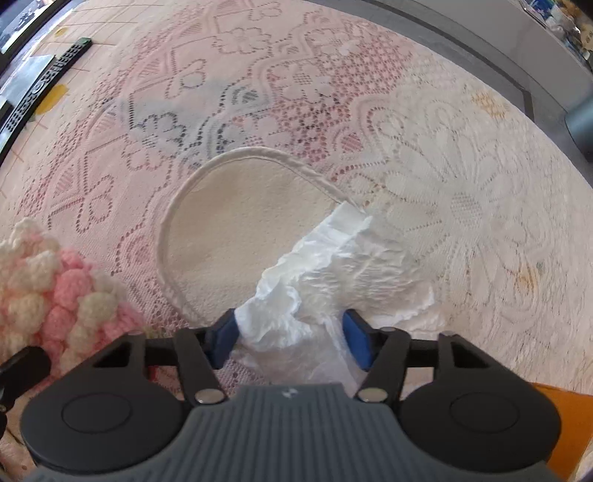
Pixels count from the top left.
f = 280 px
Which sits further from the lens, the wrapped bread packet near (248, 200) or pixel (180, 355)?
no wrapped bread packet visible
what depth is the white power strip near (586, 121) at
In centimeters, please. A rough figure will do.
white power strip not visible
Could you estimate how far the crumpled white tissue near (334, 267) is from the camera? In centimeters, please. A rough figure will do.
approximately 13 centimeters
